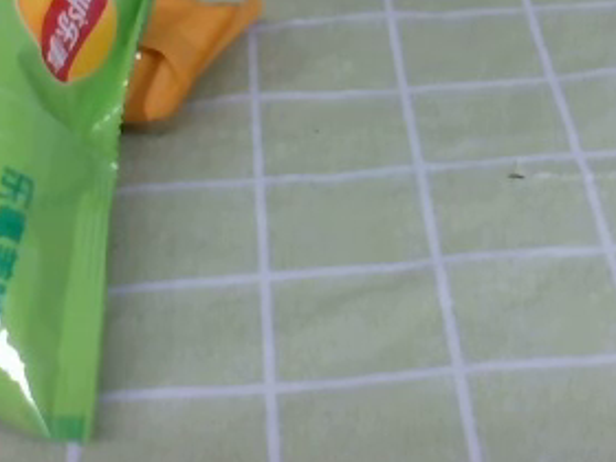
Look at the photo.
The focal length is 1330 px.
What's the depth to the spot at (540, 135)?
It's roughly 16.3 inches from the lens.
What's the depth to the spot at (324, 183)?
It's roughly 15.7 inches from the lens.
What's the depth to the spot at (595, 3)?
It's roughly 18.4 inches from the lens.
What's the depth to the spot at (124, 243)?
It's roughly 15.1 inches from the lens.
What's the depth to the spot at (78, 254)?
It's roughly 13.2 inches from the lens.
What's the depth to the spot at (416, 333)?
It's roughly 13.9 inches from the lens.
